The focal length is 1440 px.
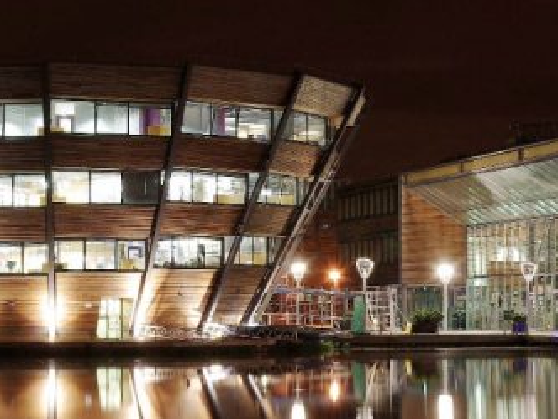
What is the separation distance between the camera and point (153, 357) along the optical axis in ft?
170

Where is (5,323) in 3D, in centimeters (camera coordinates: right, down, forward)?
(-1097, 461, 5851)

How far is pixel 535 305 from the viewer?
6750cm

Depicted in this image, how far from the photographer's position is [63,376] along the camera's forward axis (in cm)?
4212

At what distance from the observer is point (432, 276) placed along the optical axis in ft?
247

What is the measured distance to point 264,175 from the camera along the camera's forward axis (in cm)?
5707

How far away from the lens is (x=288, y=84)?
57048 millimetres

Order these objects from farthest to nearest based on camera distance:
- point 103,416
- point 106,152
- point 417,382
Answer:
point 106,152
point 417,382
point 103,416

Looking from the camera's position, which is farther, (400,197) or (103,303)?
(400,197)

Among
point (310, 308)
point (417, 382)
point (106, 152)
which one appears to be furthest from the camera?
point (310, 308)

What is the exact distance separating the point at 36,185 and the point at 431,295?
26.7 m

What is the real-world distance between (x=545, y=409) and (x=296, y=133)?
31626mm

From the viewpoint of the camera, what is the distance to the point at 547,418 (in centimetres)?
2664

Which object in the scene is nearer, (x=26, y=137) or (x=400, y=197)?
(x=26, y=137)

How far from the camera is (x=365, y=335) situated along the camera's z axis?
59234 millimetres

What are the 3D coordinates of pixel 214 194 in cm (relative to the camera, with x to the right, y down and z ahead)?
(-255, -59, 5735)

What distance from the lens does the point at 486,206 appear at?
235 feet

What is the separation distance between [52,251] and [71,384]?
18.4m

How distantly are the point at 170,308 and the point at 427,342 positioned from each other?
34.7ft

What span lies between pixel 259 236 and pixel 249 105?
5.59 m

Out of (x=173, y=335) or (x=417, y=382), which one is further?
(x=173, y=335)

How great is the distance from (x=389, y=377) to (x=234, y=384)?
4861mm

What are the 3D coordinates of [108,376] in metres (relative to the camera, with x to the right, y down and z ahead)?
(-4.93, 4.82, 41.90)
